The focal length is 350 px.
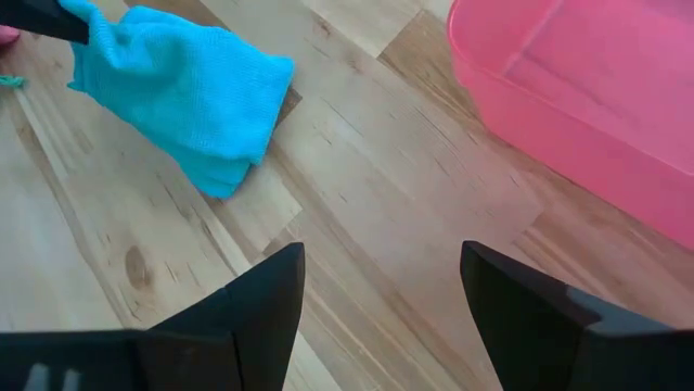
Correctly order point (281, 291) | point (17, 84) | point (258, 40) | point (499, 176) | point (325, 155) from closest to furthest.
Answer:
1. point (281, 291)
2. point (499, 176)
3. point (325, 155)
4. point (258, 40)
5. point (17, 84)

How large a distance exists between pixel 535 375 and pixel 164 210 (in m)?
0.23

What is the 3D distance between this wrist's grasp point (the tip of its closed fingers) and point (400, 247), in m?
0.07

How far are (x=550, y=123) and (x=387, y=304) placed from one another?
10.6 cm

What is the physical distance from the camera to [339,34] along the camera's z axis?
0.695 ft

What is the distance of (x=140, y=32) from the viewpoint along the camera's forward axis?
0.535ft

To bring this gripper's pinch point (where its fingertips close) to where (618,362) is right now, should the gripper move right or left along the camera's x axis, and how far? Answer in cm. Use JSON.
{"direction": "right", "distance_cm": 2.8}

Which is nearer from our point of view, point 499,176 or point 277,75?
point 499,176

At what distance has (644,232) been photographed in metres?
0.14

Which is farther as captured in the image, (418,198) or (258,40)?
(258,40)

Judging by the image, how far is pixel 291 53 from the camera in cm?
22.1

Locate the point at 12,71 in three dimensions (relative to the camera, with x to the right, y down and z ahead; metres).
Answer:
(-0.318, -0.117, 0.325)

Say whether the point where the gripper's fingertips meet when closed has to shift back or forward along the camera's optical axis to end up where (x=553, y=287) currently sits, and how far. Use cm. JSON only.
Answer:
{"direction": "back", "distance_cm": 3.7}

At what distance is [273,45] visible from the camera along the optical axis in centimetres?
22.7

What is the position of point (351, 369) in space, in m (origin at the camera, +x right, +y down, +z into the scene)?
(0.000, 0.083, 0.168)

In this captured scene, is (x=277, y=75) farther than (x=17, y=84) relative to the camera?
No

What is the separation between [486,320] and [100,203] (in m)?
0.27

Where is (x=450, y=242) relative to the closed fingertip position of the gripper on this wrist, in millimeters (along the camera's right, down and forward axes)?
(36, 3, 57)

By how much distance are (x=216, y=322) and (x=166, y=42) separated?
153 millimetres

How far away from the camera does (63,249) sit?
0.25 m

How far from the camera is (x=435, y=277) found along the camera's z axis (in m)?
0.17

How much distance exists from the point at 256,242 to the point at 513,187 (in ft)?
0.45

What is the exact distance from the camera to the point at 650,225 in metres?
0.14

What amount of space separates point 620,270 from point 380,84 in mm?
143

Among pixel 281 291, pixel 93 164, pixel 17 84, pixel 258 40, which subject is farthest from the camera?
pixel 17 84

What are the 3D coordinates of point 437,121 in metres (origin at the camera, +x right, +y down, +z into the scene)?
(0.044, -0.039, 0.180)

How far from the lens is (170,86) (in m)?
0.17
